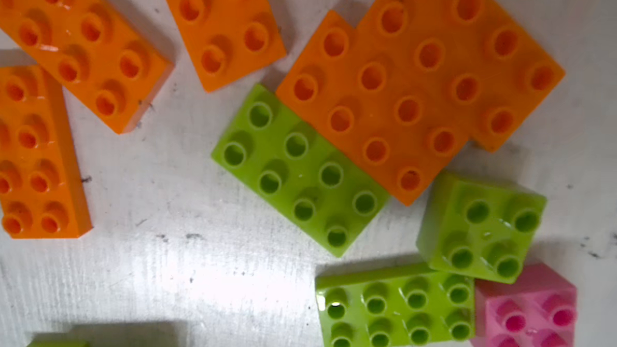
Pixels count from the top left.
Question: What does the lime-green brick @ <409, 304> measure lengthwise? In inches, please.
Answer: 2.4 inches

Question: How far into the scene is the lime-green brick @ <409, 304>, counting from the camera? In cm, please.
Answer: 14.1 centimeters

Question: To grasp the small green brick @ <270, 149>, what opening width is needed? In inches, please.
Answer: 1.2 inches

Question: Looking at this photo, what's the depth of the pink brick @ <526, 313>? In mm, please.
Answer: 134 millimeters

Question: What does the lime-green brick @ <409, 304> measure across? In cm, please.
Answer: 3.3 centimeters

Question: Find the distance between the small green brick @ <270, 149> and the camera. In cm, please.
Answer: 13.0 centimeters

